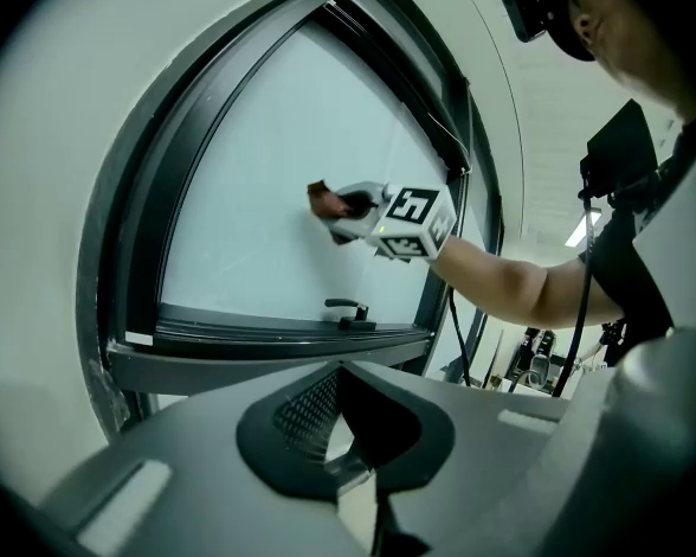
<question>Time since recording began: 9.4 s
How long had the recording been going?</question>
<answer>9.4 seconds</answer>
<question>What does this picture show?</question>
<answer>A person reaches toward a dark-framed window with a brownish item at the end of a hand-held device that has a black-and-white marker cube on it.</answer>
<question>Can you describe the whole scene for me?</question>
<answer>Seen through a wide fisheye lens, a person on the right stretches an arm across a frosted-looking window with a dark frame and a black handle. A cube with black-and-white markers sits by their hand, and a brownish item is held against or near the pane. A grey gripper with dark, textured jaws fills the bottom of the view, with pale walls and a ceiling light in the background.</answer>
<question>I'm trying to tell which is farther from the camera, the point at pixel column 323, row 196 or pixel column 353, row 120.</question>
<answer>Pixel column 353, row 120.</answer>
<question>Can you tell if pixel column 194, row 193 is closer to the camera than pixel column 342, row 159?</question>
<answer>Yep.</answer>
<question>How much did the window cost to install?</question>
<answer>The photo can't tell that.</answer>
